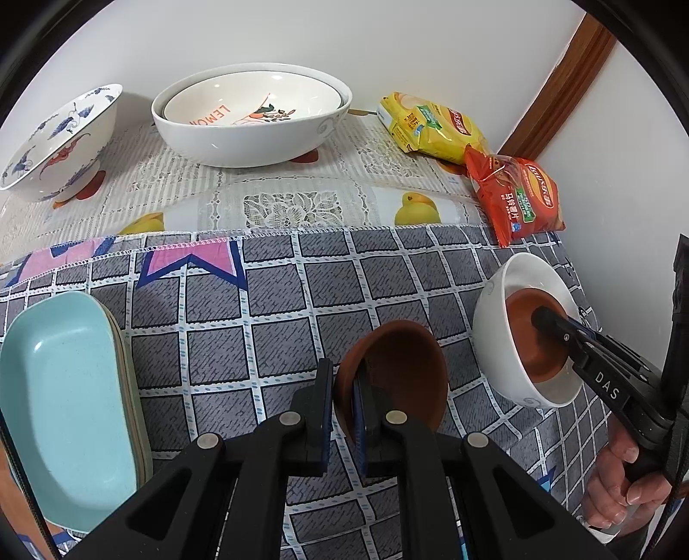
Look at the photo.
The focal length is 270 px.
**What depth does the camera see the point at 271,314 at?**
16.5 centimetres

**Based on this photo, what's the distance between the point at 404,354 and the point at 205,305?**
12.4 centimetres

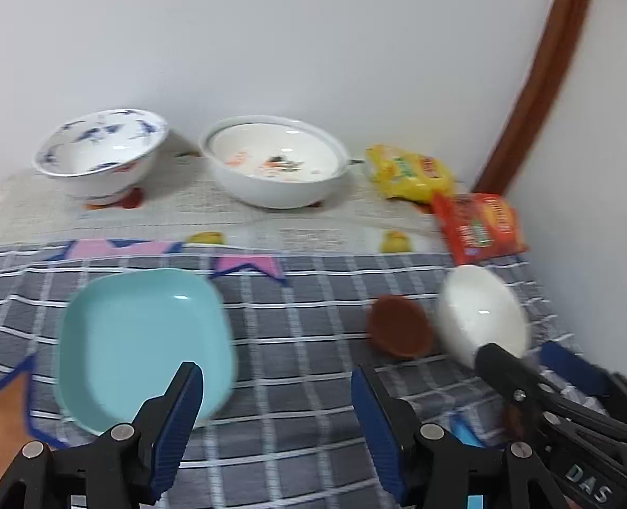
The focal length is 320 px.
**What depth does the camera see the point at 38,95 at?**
31.0 centimetres

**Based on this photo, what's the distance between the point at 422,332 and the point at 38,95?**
61.3 centimetres

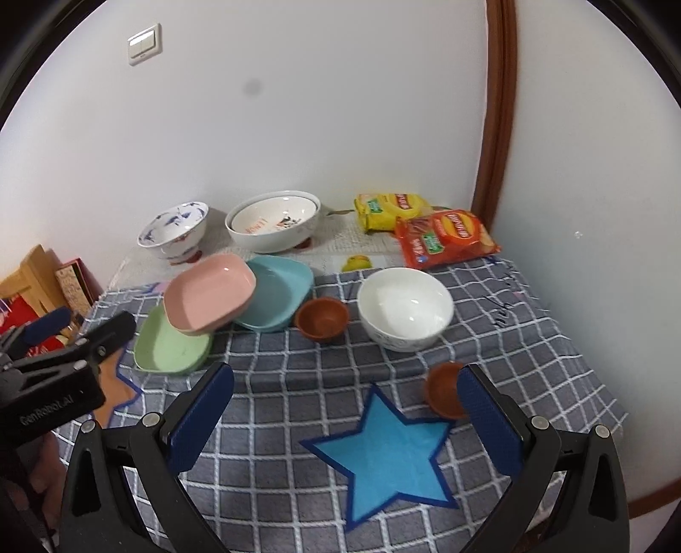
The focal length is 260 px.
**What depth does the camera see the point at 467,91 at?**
44.9 centimetres

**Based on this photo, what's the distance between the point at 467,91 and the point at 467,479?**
74.6 centimetres

